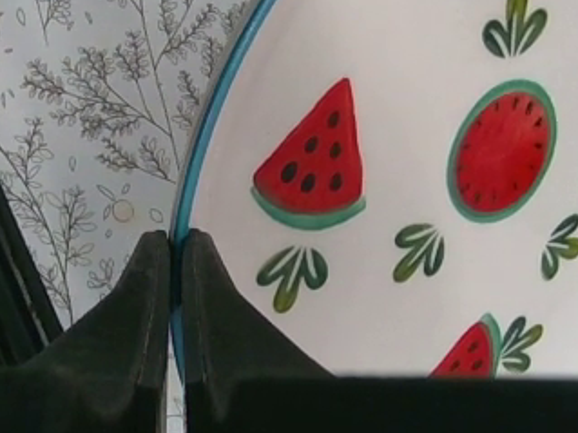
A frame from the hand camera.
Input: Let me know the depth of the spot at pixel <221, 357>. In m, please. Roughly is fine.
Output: 0.08 m
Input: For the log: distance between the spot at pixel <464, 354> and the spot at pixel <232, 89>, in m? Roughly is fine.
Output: 0.12 m
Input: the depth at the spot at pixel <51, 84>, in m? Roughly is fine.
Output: 0.27 m
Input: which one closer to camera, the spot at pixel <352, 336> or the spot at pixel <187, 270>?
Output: the spot at pixel <187, 270>
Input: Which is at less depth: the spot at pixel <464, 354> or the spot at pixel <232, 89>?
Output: the spot at pixel <232, 89>
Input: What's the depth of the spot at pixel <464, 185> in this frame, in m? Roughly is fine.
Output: 0.19 m
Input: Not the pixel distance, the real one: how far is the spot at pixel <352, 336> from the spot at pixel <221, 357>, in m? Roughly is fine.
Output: 0.11 m
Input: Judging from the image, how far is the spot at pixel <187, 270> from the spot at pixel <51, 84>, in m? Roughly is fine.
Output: 0.18 m
